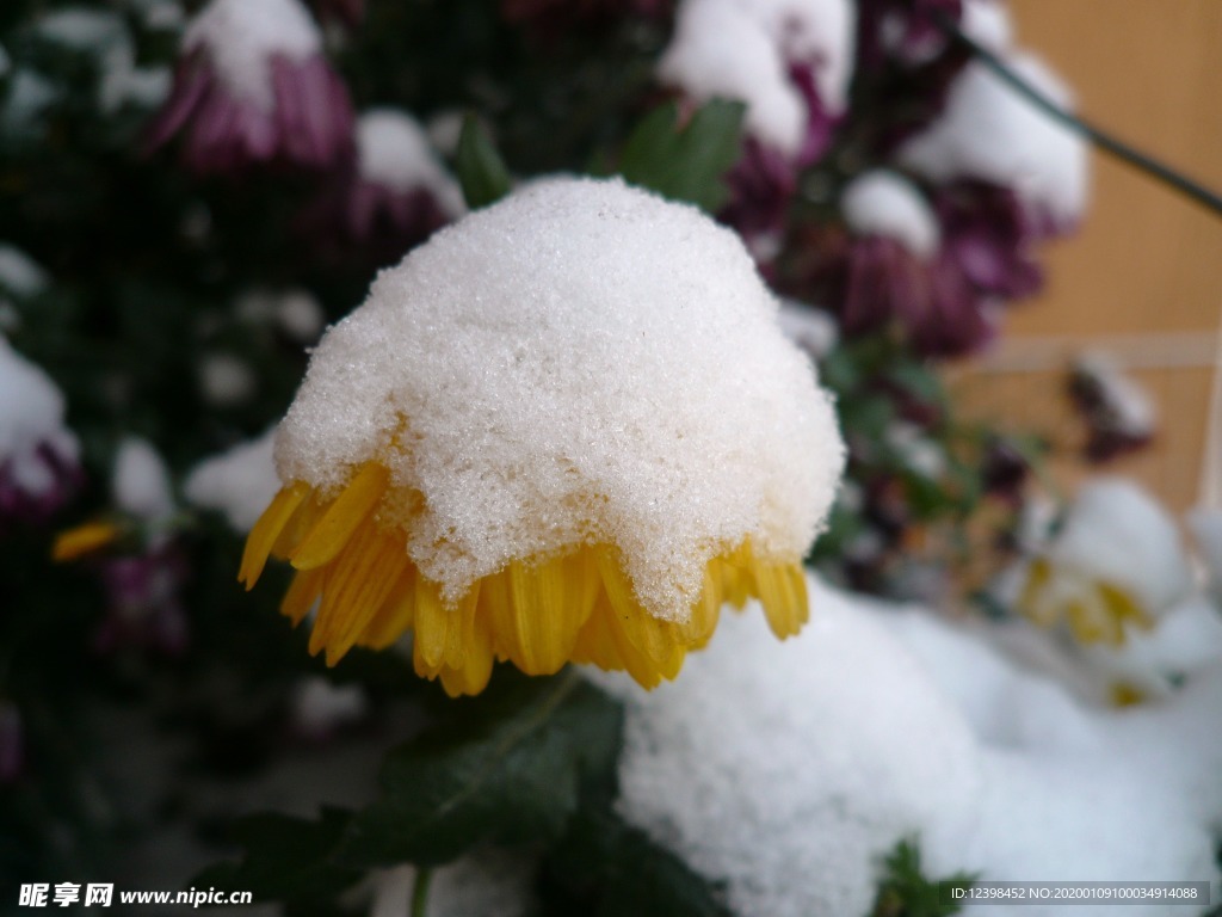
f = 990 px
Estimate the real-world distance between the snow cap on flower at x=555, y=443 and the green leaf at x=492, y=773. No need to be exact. 0.04 metres
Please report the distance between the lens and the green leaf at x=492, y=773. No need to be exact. 0.12 metres
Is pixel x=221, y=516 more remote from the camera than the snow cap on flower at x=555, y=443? yes
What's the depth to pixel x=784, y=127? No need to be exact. 0.17 metres
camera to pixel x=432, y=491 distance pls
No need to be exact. 0.10 metres
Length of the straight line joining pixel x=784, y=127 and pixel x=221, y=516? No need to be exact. 0.11 metres
